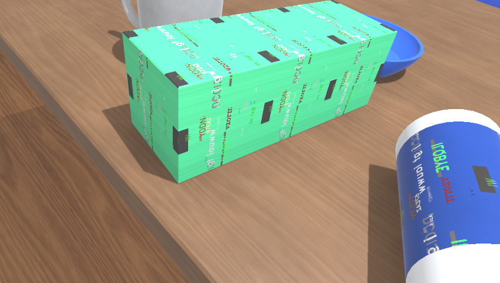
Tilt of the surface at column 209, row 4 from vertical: 1°
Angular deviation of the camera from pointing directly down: 50°
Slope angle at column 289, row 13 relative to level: 0°
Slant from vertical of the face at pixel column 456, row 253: 45°
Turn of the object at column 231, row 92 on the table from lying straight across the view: 37°
